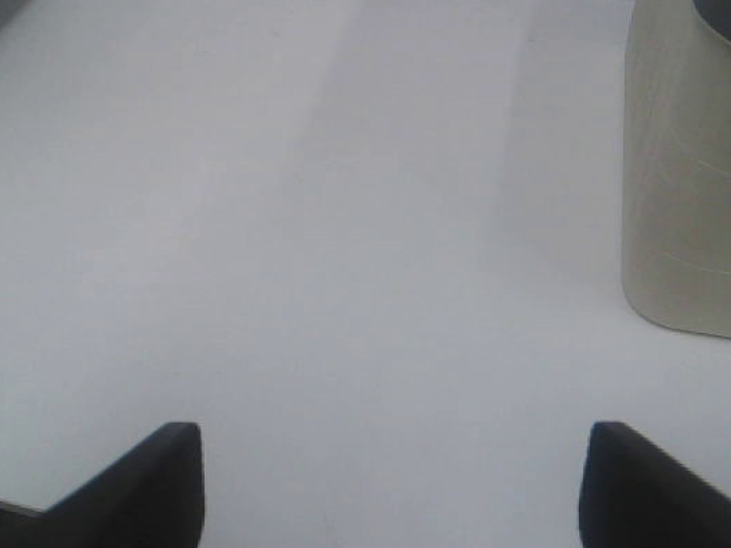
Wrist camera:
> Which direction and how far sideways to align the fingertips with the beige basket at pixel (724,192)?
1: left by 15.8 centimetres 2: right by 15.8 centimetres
2
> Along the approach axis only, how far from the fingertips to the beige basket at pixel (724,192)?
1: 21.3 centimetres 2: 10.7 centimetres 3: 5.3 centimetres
1
